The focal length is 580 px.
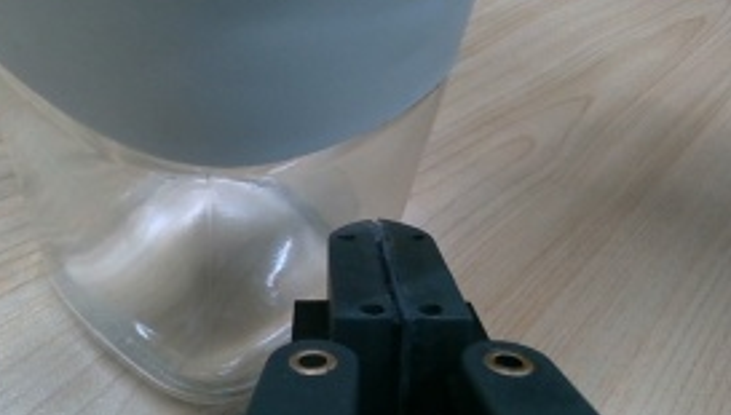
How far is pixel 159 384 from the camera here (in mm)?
178

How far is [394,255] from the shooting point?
109 mm

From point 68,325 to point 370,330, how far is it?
0.454 ft

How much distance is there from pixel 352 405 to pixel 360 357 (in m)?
0.018

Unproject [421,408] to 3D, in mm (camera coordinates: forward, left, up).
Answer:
(84, -8, -29)

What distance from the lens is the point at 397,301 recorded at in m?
0.088

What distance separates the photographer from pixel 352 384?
2.70 inches

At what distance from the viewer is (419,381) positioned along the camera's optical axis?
8.3 cm

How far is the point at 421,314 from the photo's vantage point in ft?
0.273

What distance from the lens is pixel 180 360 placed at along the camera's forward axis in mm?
191

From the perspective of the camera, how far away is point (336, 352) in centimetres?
7.5

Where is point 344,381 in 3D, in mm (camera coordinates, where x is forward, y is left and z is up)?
(69, 3, -21)

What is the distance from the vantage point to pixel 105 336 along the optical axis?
0.183 m

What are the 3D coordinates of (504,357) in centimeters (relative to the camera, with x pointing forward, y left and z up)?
(7.6, -1.8, -2.0)

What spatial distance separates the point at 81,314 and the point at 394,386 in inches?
5.55
